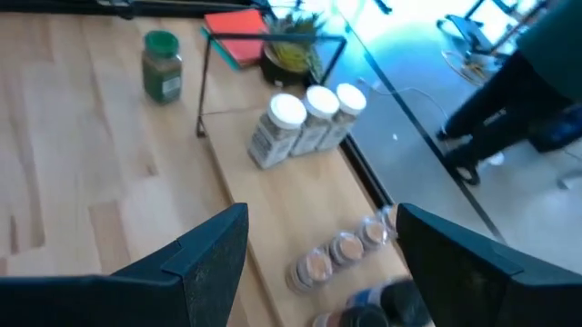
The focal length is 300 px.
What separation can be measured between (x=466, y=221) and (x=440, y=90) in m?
1.194

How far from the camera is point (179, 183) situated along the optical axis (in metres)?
0.409

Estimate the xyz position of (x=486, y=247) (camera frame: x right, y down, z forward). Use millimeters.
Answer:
(45, 20, 70)

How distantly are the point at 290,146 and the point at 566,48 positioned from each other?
1532 mm

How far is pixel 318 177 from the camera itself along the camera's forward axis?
0.445m

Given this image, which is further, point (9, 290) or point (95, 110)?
point (95, 110)

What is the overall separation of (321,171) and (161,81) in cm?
27.0

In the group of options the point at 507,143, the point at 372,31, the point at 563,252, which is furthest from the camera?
the point at 372,31

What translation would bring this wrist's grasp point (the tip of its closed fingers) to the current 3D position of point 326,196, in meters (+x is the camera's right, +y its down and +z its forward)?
(0.033, 0.028, 0.323)

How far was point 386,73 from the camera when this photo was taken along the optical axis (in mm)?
2284

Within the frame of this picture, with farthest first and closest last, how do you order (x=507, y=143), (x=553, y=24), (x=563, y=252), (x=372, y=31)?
(x=372, y=31)
(x=563, y=252)
(x=507, y=143)
(x=553, y=24)

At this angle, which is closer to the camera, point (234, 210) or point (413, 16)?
point (234, 210)

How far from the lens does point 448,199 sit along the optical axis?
178.0 cm

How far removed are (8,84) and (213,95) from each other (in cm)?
27.2

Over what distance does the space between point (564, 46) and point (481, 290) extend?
1.730m

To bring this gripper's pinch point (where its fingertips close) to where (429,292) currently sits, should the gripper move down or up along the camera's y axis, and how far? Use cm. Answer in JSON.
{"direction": "down", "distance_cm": 1.9}

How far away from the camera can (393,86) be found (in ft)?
7.271

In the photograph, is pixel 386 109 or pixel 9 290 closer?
pixel 9 290

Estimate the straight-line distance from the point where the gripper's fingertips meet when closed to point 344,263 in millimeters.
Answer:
247

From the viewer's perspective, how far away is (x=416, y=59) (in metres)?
2.566

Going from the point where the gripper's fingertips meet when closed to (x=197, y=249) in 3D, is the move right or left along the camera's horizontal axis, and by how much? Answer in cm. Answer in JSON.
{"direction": "left", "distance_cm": 3.4}

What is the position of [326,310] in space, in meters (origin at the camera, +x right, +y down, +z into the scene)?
(0.034, 0.172, 0.347)

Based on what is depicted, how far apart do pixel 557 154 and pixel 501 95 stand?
1.423 m

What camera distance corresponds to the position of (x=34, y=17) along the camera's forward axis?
466 millimetres

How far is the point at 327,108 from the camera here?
374 mm

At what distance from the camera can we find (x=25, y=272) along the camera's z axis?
302 millimetres

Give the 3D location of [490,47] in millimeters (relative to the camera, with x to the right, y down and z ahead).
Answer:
(1901, -1154, 2858)
